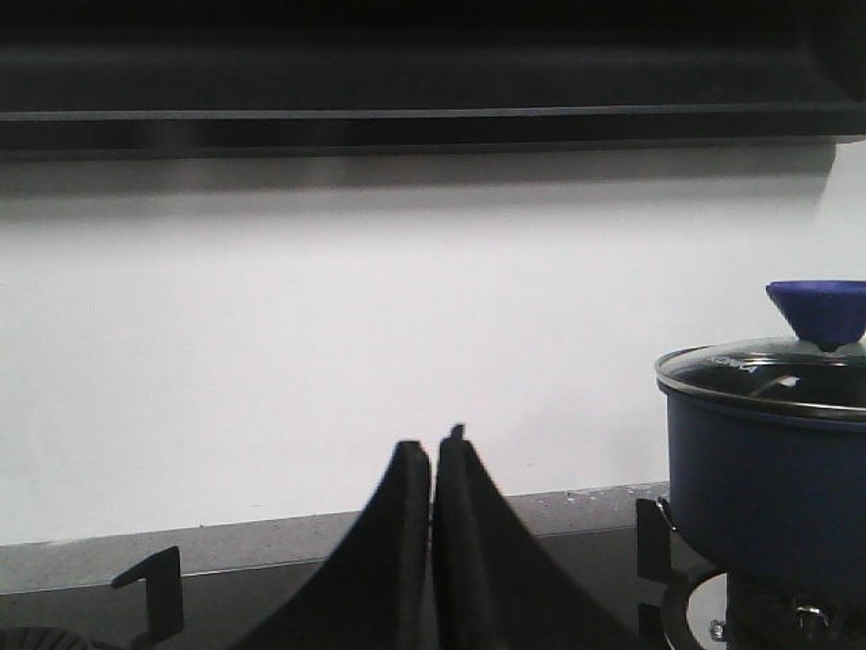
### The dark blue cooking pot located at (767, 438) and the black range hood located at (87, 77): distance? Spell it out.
nineteen inches

